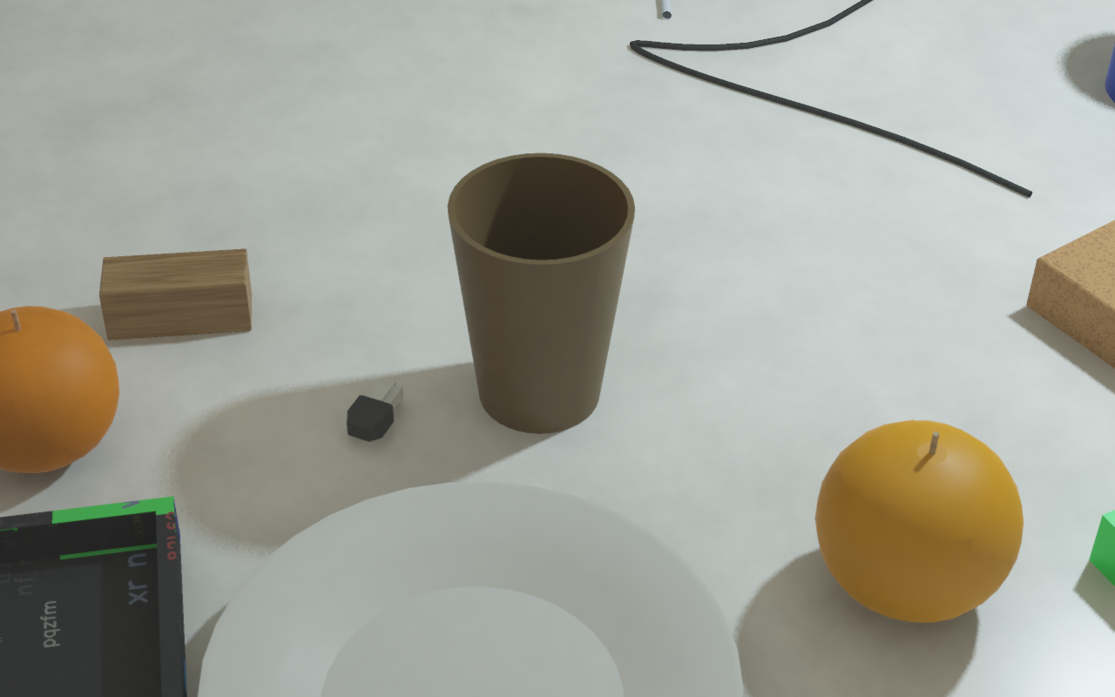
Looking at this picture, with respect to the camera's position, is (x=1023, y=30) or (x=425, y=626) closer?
(x=425, y=626)

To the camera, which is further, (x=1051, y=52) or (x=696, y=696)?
(x=1051, y=52)

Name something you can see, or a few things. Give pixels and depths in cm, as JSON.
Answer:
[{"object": "plug", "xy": [374, 411], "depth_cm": 82.2}]

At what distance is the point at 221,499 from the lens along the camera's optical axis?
795 millimetres

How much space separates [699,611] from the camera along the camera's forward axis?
72.6cm

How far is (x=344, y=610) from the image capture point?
738 millimetres

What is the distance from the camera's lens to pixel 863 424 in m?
0.84

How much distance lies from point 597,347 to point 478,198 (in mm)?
84

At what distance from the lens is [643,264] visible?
3.035 ft

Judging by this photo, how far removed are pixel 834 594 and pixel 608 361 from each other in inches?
6.78

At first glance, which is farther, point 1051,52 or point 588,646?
point 1051,52

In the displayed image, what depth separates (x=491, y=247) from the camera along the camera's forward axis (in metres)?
0.82

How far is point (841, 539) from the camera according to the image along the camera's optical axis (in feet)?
2.35

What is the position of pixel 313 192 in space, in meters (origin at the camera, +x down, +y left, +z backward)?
(-0.083, 0.130, -0.968)

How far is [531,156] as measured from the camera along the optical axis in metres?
0.81

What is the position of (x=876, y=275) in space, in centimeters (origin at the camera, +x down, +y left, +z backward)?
(-3.7, -16.1, -92.1)

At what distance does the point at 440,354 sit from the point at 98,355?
16.5 centimetres

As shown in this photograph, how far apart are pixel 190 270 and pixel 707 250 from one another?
0.855 ft
